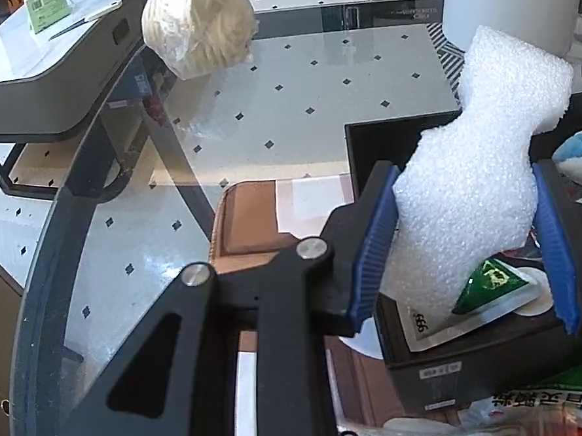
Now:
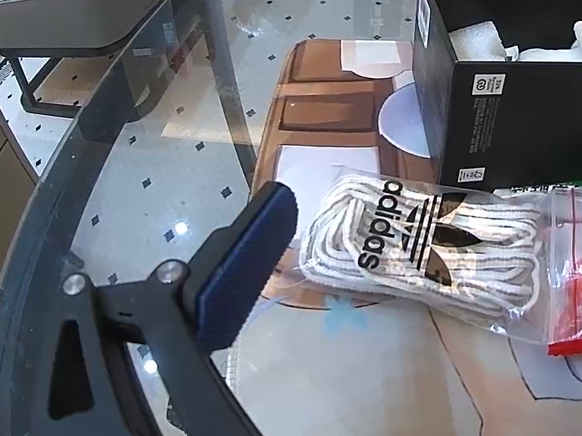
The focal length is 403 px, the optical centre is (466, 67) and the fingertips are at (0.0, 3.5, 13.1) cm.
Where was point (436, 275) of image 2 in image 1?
out of view
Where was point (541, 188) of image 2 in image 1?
[527, 400]
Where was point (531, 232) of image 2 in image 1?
out of view
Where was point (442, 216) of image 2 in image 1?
out of view
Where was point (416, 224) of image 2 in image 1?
out of view
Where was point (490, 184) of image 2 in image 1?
[467, 399]
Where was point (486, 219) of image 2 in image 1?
out of view
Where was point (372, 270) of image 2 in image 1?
out of view
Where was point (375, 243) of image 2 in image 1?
out of view
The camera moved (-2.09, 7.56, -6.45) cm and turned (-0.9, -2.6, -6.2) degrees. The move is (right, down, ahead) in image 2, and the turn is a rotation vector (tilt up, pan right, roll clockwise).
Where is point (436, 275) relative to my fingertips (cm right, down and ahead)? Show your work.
Match in image 1: out of view, so can't triangulate
Depth by eye ≈ 13.0 cm
Right of the camera ≈ -1.1 cm
Down from the camera ≈ 7.5 cm
Offset = (right, down, depth) − fingertips = (-1.1, 7.5, 13.0) − (0.0, 3.5, 13.1) = (-1.1, 4.0, -0.1) cm
Would closing now pinch that exact spot? no
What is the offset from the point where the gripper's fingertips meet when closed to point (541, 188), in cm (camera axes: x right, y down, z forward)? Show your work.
Match in image 1: (527, 400)
Lens distortion: too large to triangulate
Depth by eye ≈ 18.8 cm
Right of the camera ≈ 3.6 cm
Down from the camera ≈ 5.9 cm
Offset = (right, down, depth) − fingertips = (3.6, 5.9, 18.8) − (0.0, 3.5, 13.1) = (3.6, 2.4, 5.7) cm
Would closing now pinch that exact spot? no
